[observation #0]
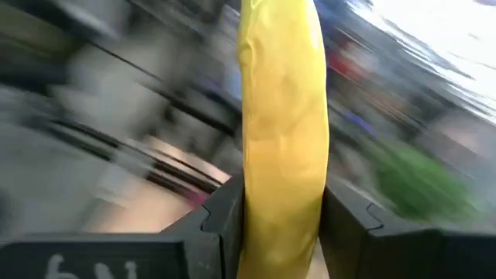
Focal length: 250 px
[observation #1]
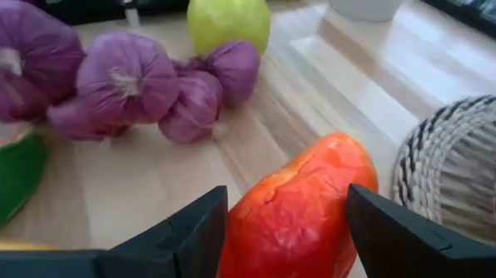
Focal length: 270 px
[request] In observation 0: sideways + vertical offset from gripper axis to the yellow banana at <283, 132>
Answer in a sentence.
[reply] Pointing the fingers straight at the yellow banana at <283, 132> calls for a shift of 0 millimetres right and 29 millimetres up.
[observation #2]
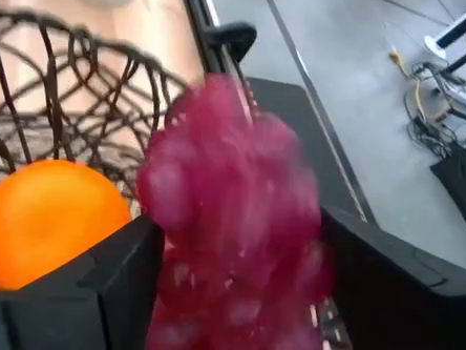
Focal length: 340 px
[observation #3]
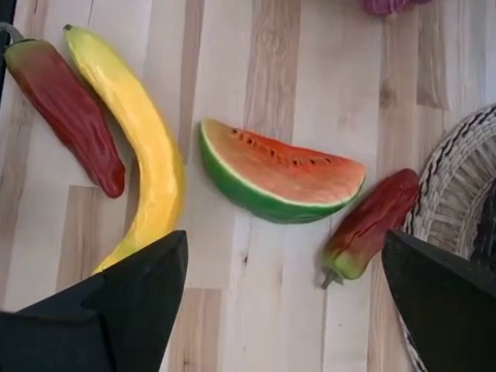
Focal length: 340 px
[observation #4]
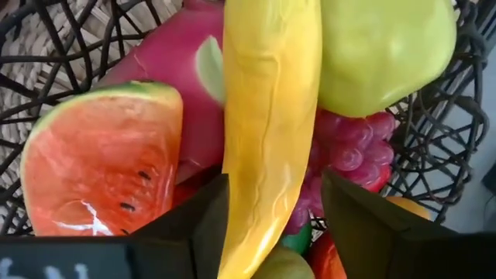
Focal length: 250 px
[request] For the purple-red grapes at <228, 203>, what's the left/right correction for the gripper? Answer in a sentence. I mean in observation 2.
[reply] The left/right gap between the gripper fingers and the purple-red grapes at <228, 203> measures 5 millimetres left.
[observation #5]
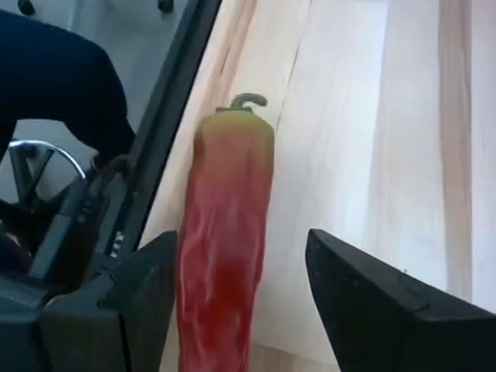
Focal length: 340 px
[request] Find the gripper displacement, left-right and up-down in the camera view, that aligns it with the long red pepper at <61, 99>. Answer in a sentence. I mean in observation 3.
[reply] In its own frame, the gripper should go toward the long red pepper at <61, 99> by 148 millimetres left and 31 millimetres up.
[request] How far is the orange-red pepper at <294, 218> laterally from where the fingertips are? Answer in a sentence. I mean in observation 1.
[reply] The sideways correction needed to align the end effector with the orange-red pepper at <294, 218> is 2 millimetres right.
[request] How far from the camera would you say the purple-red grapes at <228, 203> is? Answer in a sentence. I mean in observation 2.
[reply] From the lens, the purple-red grapes at <228, 203> are about 87 millimetres away.
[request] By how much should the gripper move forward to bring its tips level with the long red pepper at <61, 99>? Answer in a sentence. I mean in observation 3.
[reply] Along where the gripper points, the separation between its tips and the long red pepper at <61, 99> is 148 millimetres.
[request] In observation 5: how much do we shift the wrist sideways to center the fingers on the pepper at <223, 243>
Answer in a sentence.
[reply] The left/right displacement of the pepper at <223, 243> relative to the tool tip is 6 millimetres left.
